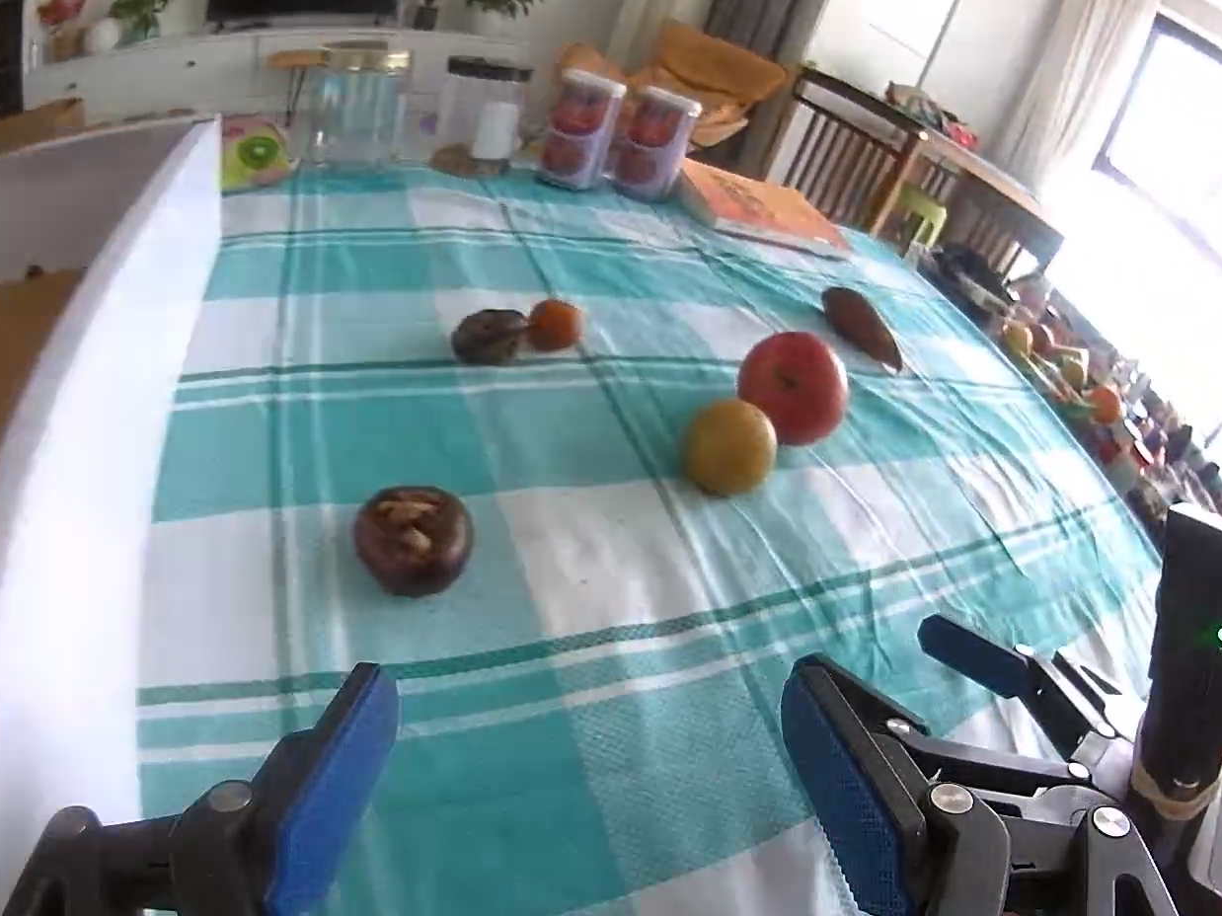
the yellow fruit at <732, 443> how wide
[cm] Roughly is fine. approx. 5 centimetres
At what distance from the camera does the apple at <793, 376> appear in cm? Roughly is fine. approx. 32 centimetres
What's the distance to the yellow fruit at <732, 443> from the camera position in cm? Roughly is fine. approx. 28 centimetres
